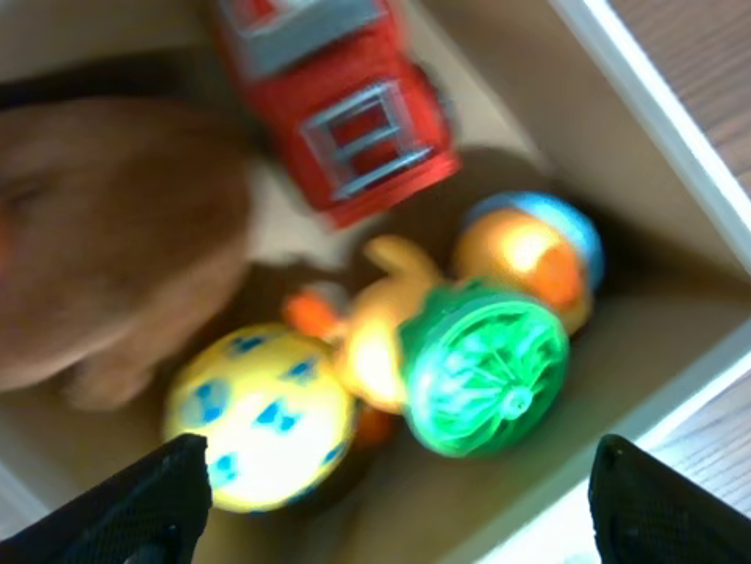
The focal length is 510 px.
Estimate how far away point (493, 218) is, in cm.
18.5
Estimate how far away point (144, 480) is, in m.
0.074
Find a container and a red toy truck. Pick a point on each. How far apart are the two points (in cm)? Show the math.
Container: at (578, 130), depth ≈ 16.2 cm
Red toy truck: at (341, 94), depth ≈ 15.6 cm
Offset in the image plane ≈ 7.6 cm
Depth offset = 16.2 - 15.6 = 0.6 cm
Straight-line distance = sqrt(offset in the image plane^2 + depth offset^2) = sqrt(7.6^2 + 0.6^2) = 7.6 cm
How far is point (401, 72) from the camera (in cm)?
15.7
